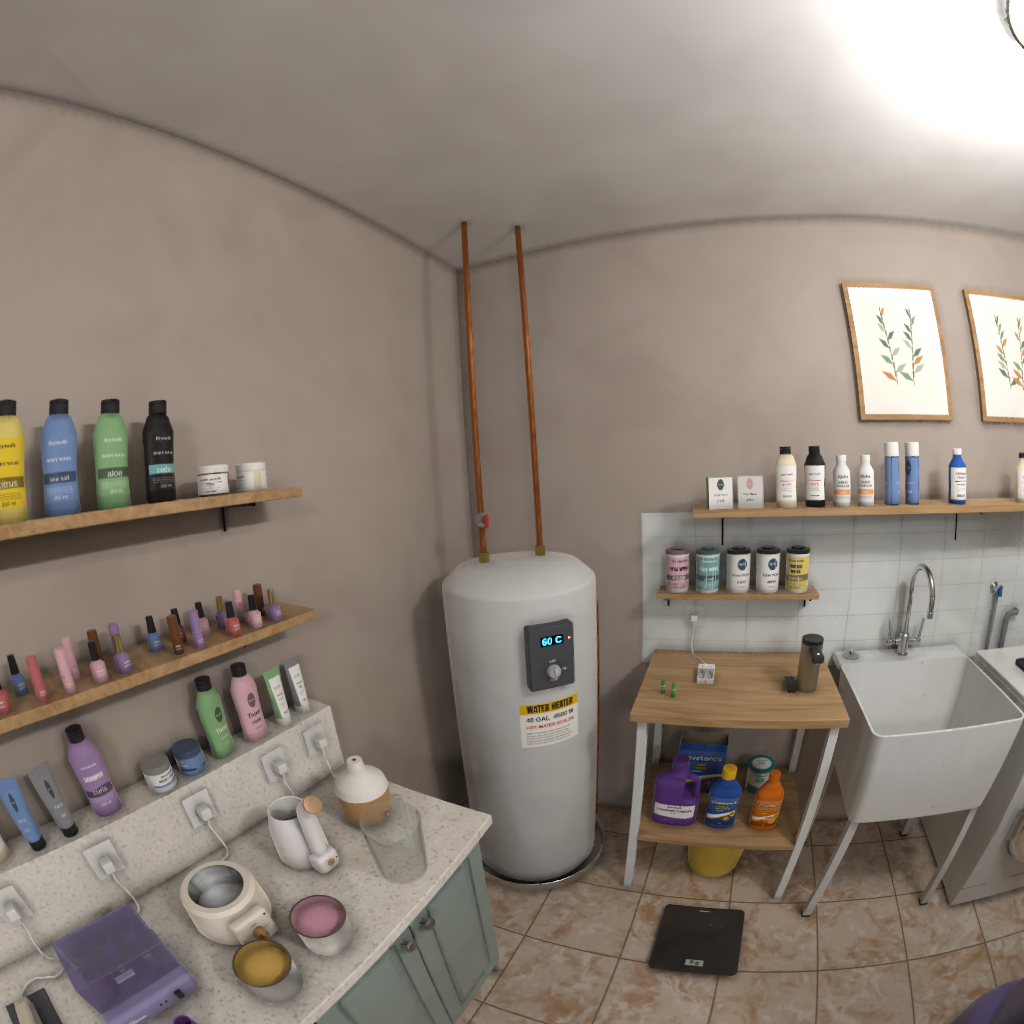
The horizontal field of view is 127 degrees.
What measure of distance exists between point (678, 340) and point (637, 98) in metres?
0.886

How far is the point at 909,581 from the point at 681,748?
103.7 centimetres

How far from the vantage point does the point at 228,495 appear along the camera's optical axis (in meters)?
0.775

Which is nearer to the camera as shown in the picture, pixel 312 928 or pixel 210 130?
pixel 312 928

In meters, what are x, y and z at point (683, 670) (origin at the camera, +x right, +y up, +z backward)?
(0.594, -0.549, -1.459)

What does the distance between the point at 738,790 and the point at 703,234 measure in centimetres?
196.9

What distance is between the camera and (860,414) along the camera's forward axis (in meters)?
1.245

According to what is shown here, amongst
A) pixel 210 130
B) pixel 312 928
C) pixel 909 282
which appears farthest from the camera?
pixel 909 282

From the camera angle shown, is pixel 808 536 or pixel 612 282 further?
pixel 612 282

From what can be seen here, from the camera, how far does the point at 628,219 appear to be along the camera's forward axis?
4.656ft

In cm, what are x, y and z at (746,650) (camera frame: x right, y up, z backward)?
(87.8, -51.9, -152.4)

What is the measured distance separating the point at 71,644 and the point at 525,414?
1.639 metres

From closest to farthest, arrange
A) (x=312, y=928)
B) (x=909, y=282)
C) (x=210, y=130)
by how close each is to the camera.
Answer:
1. (x=312, y=928)
2. (x=210, y=130)
3. (x=909, y=282)

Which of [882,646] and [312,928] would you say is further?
[882,646]

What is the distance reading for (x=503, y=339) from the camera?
1797 millimetres

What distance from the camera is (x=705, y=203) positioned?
125.5 centimetres

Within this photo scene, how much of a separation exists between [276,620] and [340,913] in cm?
60.8

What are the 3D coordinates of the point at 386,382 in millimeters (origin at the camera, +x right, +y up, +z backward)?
(-419, 432, -1461)

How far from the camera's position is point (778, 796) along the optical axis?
3.746 feet

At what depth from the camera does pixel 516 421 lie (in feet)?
5.963

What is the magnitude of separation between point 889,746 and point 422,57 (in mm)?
1979

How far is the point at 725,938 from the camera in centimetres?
95.5

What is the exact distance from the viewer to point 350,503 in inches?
51.77
